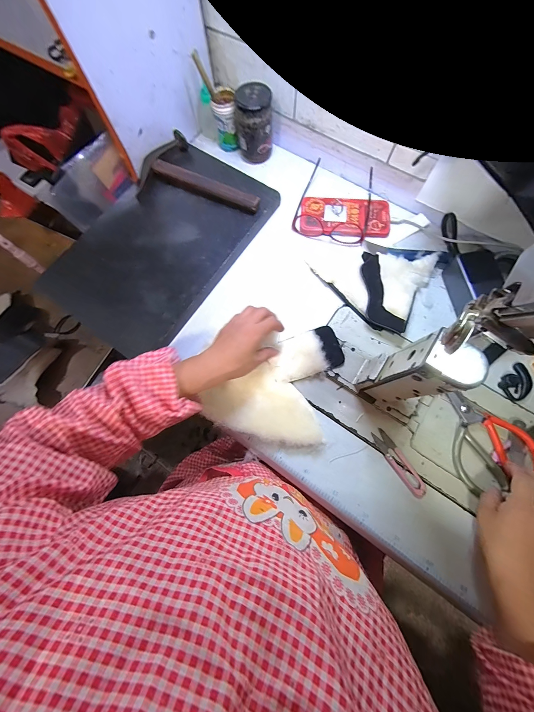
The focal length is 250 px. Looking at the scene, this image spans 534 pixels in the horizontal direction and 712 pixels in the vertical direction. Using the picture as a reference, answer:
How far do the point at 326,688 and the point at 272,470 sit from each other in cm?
28.0

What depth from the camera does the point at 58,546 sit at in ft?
0.508

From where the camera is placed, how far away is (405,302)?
0.402 m

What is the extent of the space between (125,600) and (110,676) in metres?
0.026

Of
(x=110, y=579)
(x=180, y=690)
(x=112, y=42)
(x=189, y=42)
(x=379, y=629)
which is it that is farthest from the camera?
(x=189, y=42)

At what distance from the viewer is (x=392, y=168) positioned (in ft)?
1.474

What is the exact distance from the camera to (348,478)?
14.49 inches

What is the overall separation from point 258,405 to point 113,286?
32.3 cm

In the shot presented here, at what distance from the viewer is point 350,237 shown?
0.453m

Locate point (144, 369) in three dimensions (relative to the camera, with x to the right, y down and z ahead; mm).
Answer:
(-140, 15, 287)

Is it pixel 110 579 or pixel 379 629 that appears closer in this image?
pixel 110 579

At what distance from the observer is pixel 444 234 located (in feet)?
1.498

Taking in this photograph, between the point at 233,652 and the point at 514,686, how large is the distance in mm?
291

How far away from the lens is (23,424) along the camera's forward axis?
0.248 m

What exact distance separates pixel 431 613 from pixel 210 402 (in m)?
1.218

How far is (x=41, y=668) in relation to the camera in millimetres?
112

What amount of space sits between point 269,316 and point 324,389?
5.77 inches

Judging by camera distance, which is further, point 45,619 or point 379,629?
point 379,629

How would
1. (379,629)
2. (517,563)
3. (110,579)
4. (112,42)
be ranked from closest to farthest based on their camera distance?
1. (110,579)
2. (379,629)
3. (517,563)
4. (112,42)

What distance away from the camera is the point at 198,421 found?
112.4cm

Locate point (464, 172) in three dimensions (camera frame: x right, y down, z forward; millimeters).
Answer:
(312, -289, 396)

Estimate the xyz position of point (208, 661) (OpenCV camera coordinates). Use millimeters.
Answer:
(-28, 144, 118)

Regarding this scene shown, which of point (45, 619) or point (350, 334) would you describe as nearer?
point (45, 619)
